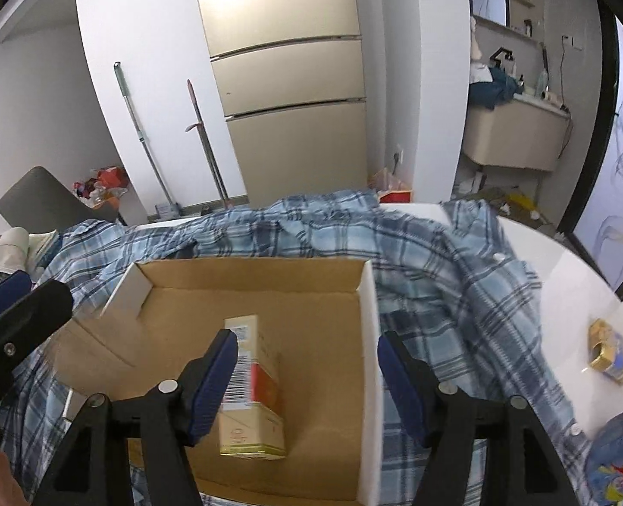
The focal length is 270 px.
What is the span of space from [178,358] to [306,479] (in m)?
0.147

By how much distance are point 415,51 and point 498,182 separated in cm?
132.6

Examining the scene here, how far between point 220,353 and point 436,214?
312 mm

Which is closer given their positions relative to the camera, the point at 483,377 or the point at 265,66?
the point at 483,377

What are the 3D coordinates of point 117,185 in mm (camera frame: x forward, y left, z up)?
(2194, 2037, 741)

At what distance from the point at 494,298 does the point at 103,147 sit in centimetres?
357.2

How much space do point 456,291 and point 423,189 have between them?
1175 millimetres

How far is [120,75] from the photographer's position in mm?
961

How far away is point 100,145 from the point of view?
7.169 feet

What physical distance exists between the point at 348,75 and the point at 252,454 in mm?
999

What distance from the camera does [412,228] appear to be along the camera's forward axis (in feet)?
0.808

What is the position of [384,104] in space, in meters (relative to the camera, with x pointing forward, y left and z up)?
(1.300, -0.419, 0.852)

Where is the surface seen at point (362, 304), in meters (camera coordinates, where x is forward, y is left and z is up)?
(0.217, -0.043, -0.043)

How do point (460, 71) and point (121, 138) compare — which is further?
point (121, 138)

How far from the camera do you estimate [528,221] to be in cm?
135.6

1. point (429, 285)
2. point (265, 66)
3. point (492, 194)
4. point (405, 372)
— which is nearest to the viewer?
point (405, 372)

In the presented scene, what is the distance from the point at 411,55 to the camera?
0.838 m

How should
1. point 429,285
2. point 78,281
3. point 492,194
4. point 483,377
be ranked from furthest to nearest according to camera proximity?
point 492,194 > point 78,281 > point 429,285 > point 483,377

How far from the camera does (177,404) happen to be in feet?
0.209

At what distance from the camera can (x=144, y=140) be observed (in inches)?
50.83

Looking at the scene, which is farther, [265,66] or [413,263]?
[265,66]

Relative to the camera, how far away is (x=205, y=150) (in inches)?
43.33

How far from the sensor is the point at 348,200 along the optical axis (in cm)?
34.3
